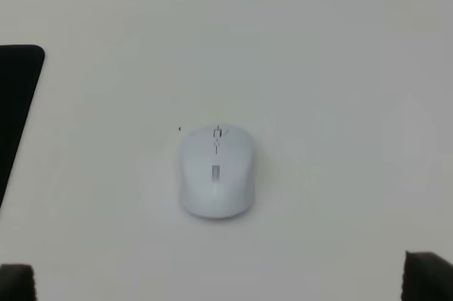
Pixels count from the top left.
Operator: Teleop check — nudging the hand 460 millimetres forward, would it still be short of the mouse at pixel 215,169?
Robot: no
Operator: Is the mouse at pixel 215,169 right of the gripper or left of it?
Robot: right
